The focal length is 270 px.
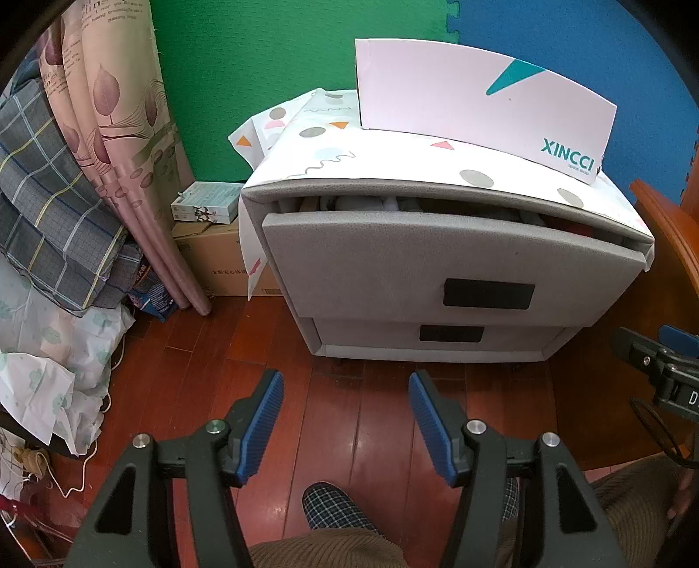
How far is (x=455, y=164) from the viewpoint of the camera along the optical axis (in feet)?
0.674

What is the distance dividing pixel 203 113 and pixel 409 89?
542 millimetres

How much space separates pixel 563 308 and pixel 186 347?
2.759 feet

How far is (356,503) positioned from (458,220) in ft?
1.728

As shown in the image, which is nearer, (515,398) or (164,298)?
(515,398)

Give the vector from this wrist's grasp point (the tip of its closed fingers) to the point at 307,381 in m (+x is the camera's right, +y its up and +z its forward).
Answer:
(-0.084, -0.148, 0.453)

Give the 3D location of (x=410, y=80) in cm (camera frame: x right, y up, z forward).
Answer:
(6.7, 22.8, 20.2)

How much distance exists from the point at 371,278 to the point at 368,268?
0.015m

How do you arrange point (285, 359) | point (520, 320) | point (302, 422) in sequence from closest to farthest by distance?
point (520, 320) → point (302, 422) → point (285, 359)

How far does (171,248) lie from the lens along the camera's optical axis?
486 mm

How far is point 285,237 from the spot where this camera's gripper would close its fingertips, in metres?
0.146

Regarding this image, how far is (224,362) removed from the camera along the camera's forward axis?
0.622 metres

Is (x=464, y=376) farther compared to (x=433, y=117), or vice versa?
(x=464, y=376)

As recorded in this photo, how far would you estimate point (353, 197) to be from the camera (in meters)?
0.223

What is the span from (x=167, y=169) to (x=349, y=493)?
2.684ft

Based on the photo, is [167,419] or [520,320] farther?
[167,419]

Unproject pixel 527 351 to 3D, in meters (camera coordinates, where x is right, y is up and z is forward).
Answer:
(0.358, -0.099, 0.434)

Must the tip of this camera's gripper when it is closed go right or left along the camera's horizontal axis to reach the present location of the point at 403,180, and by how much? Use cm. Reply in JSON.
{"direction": "right", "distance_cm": 4.7}

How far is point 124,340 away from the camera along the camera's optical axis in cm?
67.4

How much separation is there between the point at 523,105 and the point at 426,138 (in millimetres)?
120

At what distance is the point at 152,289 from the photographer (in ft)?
2.113

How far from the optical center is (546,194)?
0.179 meters

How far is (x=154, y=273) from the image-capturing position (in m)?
0.617

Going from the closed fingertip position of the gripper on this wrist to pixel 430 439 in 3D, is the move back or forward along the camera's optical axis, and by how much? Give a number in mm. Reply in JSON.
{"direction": "back", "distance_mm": 50}

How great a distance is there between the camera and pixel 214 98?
0.442 meters

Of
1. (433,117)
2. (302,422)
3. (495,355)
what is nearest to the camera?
(433,117)

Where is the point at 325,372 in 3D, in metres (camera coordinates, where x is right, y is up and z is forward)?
(-0.045, -0.164, 0.593)
